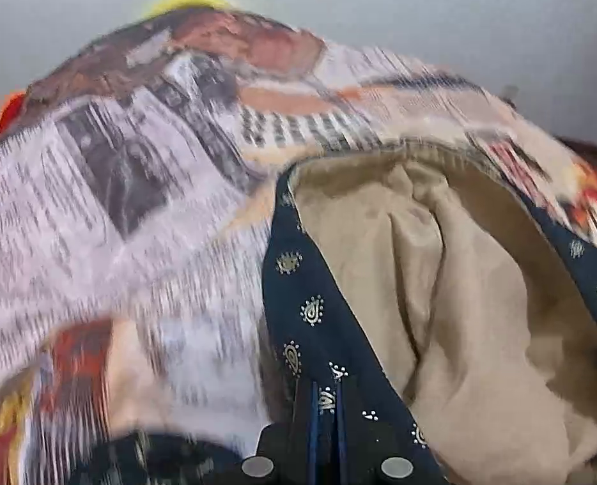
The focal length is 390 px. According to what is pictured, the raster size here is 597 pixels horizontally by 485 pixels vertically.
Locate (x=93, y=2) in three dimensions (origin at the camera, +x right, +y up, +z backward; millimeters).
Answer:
(-638, 760, -924)

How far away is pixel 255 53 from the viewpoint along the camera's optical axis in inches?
17.53

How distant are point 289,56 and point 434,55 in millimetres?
1115

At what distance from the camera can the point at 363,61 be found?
50.0 cm

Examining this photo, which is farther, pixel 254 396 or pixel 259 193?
pixel 259 193

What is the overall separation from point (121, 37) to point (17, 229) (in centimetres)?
30.7

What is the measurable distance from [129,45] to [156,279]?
34.8cm

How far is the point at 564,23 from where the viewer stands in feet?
3.96

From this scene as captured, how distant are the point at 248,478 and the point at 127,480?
16.3 cm

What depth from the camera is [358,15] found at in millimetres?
1167

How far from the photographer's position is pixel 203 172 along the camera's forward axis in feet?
1.17

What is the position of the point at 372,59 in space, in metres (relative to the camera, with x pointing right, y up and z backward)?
(0.100, 0.263, -0.508)

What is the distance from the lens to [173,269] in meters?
0.29

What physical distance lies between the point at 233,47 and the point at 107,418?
421 mm

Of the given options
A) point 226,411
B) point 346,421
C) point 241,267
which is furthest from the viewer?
point 241,267

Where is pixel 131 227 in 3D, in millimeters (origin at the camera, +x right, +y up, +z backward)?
(-144, 16, -318)

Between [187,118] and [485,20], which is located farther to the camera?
[485,20]

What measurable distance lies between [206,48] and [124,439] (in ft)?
1.39

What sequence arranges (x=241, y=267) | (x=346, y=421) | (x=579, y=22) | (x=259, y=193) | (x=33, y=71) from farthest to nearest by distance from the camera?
(x=579, y=22) > (x=33, y=71) > (x=259, y=193) > (x=241, y=267) > (x=346, y=421)

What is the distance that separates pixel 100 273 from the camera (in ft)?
0.96

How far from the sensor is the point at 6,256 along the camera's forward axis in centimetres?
27.3

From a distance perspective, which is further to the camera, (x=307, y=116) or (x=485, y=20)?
(x=485, y=20)

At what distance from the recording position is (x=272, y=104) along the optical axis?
1.367ft
